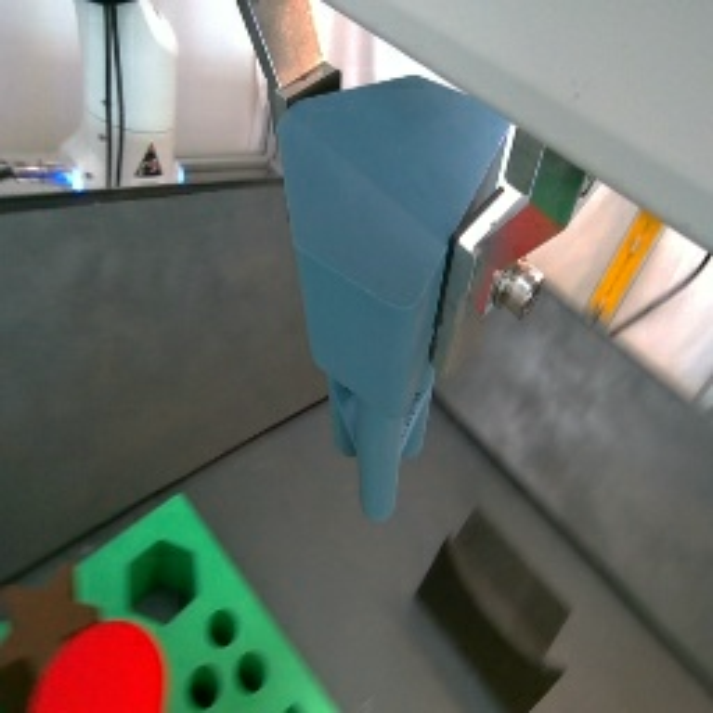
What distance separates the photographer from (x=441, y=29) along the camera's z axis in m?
0.075

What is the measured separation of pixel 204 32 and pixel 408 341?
3.323 ft

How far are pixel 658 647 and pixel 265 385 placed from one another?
0.503 m

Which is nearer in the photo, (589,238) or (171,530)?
(171,530)

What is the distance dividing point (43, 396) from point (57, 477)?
51mm

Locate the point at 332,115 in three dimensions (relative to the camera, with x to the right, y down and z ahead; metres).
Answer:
(-0.005, -0.056, 0.132)

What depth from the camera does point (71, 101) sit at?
0.753 meters

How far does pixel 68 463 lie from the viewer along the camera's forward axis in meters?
0.361

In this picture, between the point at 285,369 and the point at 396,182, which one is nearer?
the point at 396,182

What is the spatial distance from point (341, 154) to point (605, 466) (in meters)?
0.570

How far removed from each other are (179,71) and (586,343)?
0.865 metres

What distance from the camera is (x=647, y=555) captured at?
1.721 ft

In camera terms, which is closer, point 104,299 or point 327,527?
point 104,299

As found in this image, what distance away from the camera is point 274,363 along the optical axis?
1.682ft

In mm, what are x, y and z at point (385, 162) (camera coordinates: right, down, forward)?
(11, -42, 125)

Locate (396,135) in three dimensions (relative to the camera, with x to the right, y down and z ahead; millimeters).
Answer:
(15, -51, 132)

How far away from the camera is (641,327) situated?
2.155 ft

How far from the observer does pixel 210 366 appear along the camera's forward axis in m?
0.456

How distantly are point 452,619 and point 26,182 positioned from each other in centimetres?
64.1

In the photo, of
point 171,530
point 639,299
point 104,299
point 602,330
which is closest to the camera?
point 171,530

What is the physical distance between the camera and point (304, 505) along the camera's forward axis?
0.465 meters

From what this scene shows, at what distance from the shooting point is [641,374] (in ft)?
1.907

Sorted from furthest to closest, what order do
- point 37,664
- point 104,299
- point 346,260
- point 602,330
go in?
point 602,330
point 104,299
point 37,664
point 346,260
